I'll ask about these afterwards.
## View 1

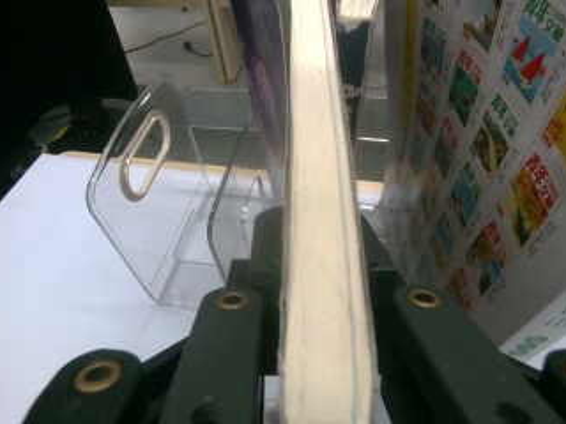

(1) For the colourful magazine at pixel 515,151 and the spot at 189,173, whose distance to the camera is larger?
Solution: That would be the spot at 189,173.
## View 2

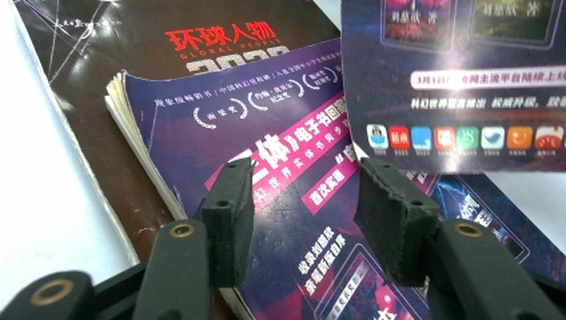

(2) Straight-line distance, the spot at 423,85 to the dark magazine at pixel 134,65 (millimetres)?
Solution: I'd say 164 millimetres.
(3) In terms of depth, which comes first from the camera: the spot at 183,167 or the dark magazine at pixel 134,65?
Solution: Should be the spot at 183,167.
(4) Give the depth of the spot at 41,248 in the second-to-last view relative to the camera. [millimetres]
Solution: Maybe 388 millimetres.
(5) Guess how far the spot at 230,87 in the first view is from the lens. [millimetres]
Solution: 1667 millimetres.
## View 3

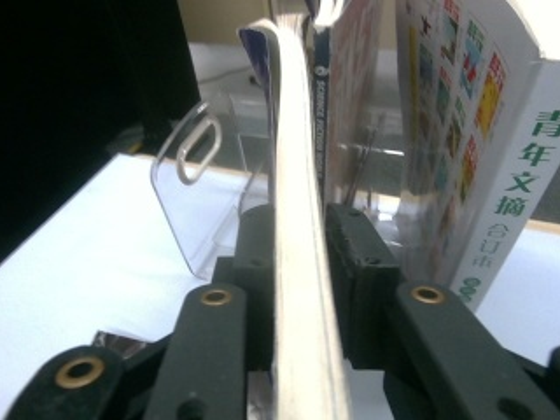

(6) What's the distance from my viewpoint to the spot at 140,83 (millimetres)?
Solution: The camera is 1476 millimetres from the spot at 140,83.
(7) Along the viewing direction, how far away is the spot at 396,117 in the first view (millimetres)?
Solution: Approximately 268 millimetres.
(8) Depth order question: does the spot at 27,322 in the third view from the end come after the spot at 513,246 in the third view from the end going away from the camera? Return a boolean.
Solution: true
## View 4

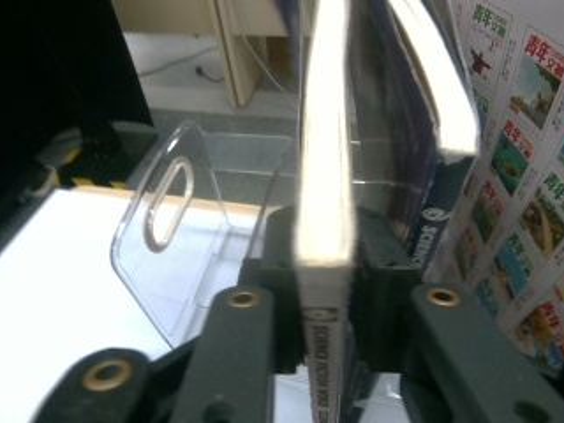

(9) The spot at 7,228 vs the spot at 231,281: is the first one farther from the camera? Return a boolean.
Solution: true
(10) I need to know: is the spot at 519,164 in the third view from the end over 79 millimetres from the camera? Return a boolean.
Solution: true
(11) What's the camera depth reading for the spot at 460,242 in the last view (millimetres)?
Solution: Close to 227 millimetres.
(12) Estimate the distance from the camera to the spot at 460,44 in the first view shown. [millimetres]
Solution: The camera is 166 millimetres from the spot at 460,44 in the first view shown.
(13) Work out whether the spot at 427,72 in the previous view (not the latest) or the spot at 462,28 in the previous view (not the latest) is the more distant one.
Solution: I think the spot at 427,72 in the previous view (not the latest).
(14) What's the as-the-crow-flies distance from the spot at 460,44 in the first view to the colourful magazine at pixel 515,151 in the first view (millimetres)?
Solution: approx 57 millimetres
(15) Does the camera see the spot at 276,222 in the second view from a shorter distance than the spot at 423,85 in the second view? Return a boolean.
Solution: true
